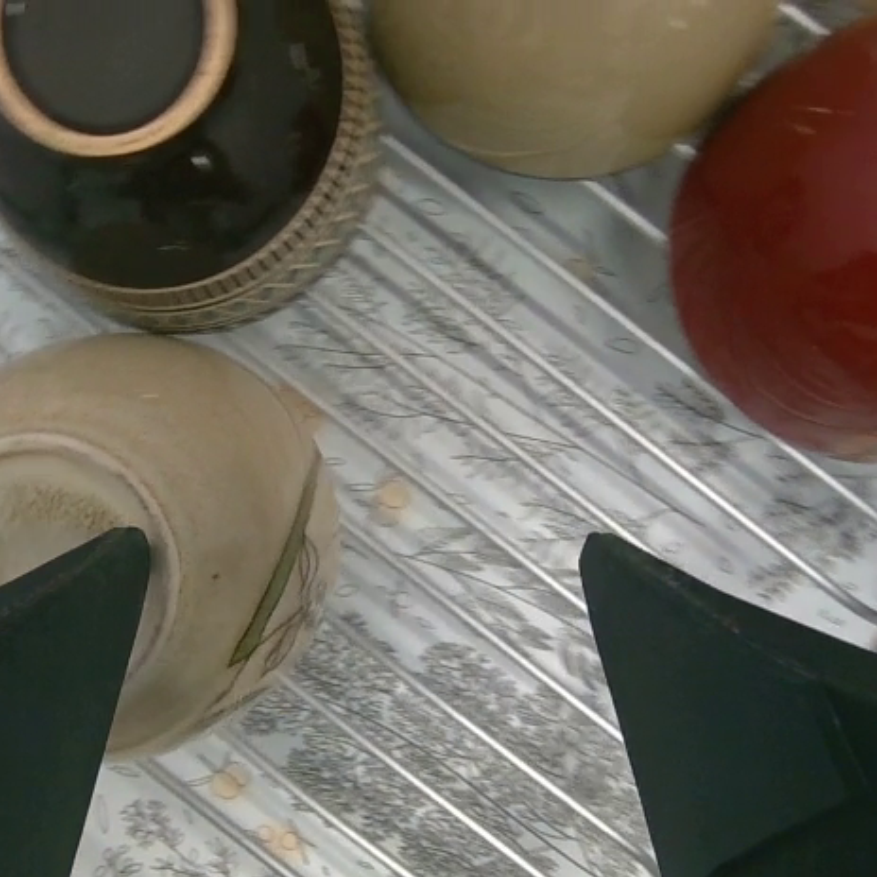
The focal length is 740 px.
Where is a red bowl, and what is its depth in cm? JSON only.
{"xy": [832, 216], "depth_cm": 15.4}
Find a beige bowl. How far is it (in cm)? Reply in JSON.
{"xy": [93, 435], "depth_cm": 15.1}
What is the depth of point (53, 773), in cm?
10.8
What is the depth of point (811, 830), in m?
0.074
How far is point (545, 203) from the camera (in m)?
0.247
